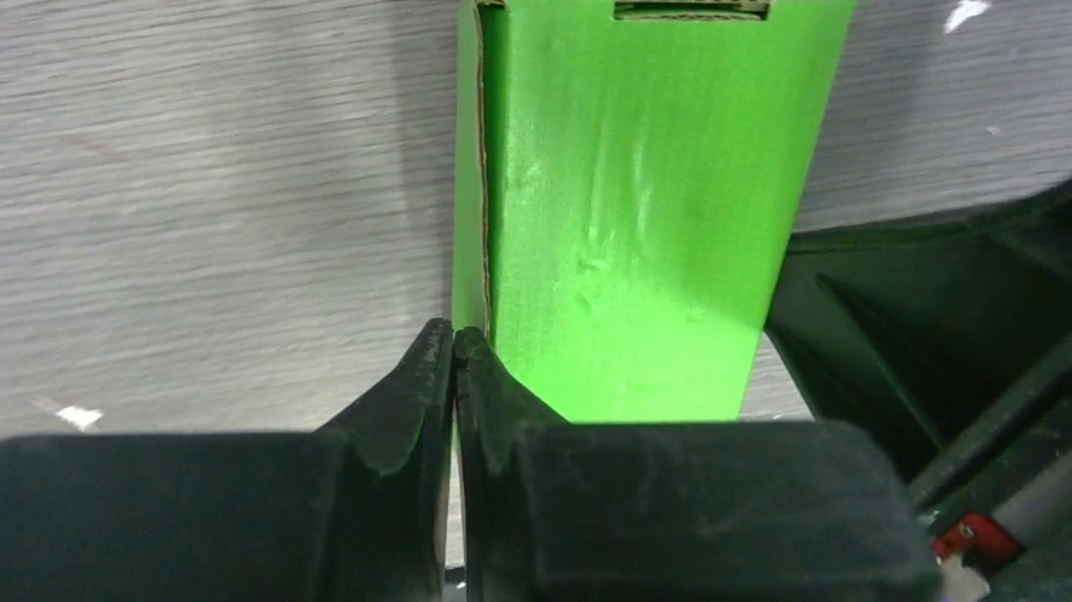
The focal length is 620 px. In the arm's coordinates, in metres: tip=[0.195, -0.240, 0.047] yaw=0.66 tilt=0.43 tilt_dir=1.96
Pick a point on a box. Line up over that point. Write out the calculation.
Box: at (645, 89)
Going straight down, the gripper lands at: (442, 273)
Offset right in the image ≈ 0.038 m
Offset up in the image ≈ 0.059 m
Image right, in the arm's axes = (cos(yaw), sin(yaw)) = (cos(0.66), sin(0.66)) = (0.790, 0.613)
Image up, in the arm's axes = (-sin(yaw), cos(yaw)) = (-0.613, 0.790)
Move = offset right * image right + offset up * image up = 0.038 * (0.790, 0.613) + 0.059 * (-0.613, 0.790) = (-0.006, 0.070) m
Goal = tip + move = (0.195, -0.240) + (-0.006, 0.070) = (0.189, -0.170) m
Length of the move = sqrt((-0.006)^2 + 0.070^2) = 0.070 m
Lined up before the move (within 0.02 m)? 0.070 >= 0.02, so no
